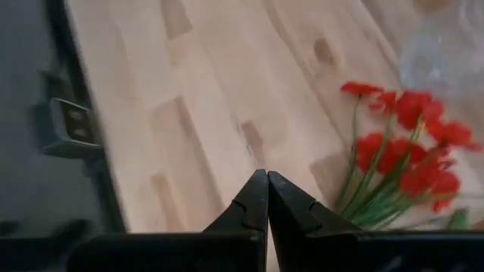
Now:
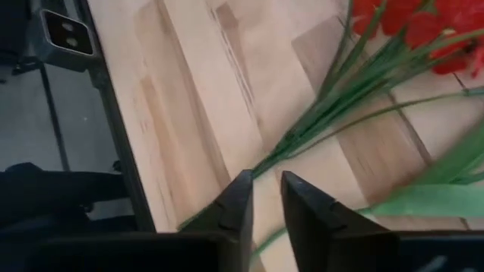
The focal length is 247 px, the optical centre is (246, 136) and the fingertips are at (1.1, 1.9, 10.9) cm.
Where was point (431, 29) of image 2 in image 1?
[417, 185]
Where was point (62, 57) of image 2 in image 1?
[66, 148]
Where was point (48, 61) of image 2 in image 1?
[48, 152]
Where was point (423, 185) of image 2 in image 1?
out of view
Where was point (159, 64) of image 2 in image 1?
[177, 164]
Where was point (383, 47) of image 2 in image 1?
[379, 184]
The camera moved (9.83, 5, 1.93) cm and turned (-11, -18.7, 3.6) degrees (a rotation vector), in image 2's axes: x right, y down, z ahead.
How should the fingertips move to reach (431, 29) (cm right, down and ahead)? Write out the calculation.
In image 1: (417, 185)
Lens distortion: small
Without the rotation = (417, 185) rotated by (11, 18.7, -3.6) degrees = (575, 128)
Shift in x = 575 − 431 = 144 px
Pixels from centre = 575 − 246 = 329 px
Depth = (focal length × move right − pixels from centre × move ahead) / shift = (247 × 9.83 − 329 × 1.93) / 144 = (2428.01 − 634.97) / 144 = 1793.04 / 144 = 12.5 cm
Right of the camera ≈ 9.5 cm
Down from the camera ≈ -5.5 cm
From the fingertips = (right, down, depth) − fingertips = (9.5, -5.5, 12.5) − (1.1, 1.9, 10.9) = (8.4, -7.4, 1.6) cm
Would the fingertips close on that exact spot? no
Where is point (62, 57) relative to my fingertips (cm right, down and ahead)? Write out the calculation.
In image 1: (66, 148)
Lens distortion: small
Without the rotation = (66, 148) rotated by (11, 18.7, -3.6) degrees = (168, 109)
Shift in x = 168 − 62 = 106 px
Pixels from centre = 168 − 246 = -78 px
Depth = (focal length × move right − pixels from centre × move ahead) / shift = (247 × 9.83 − (-78) × 1.93) / 106 = (2428.01 − (-150.54)) / 106 = 2578.55 / 106 = 24.3 cm
Right of the camera ≈ -18.4 cm
Down from the camera ≈ -7.9 cm
From the fingertips = (right, down, depth) − fingertips = (-18.4, -7.9, 24.3) − (1.1, 1.9, 10.9) = (-19.5, -9.8, 13.4) cm
Would the fingertips close on that exact spot? no
